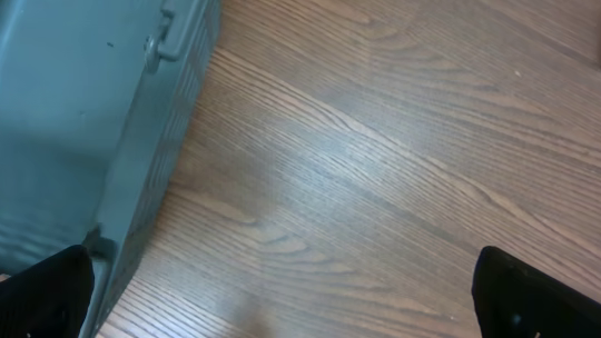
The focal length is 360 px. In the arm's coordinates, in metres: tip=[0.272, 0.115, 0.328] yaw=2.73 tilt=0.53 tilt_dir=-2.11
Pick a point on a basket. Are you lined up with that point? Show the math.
Basket: pixel (69, 21)
Where the gripper would land: (254, 185)
Error right in the picture ≈ -0.216 m
Error up in the picture ≈ 0.186 m
Picture right, in the arm's axes = (cos(yaw), sin(yaw)) = (cos(2.73), sin(2.73)) = (-0.916, 0.400)
Picture up, in the arm's axes = (-sin(yaw), cos(yaw)) = (-0.400, -0.916)
Move = error right · picture right + error up · picture up = -0.216 · (-0.916, 0.400) + 0.186 · (-0.400, -0.916) = (0.123, -0.257) m
New position = tip + move = (0.272, 0.115) + (0.123, -0.257) = (0.395, -0.142) m
Distance to move = √(0.123² + (-0.257)²) = 0.285 m
Lined up (within 0.02 m)? 0.285 ≥ 0.02, so no
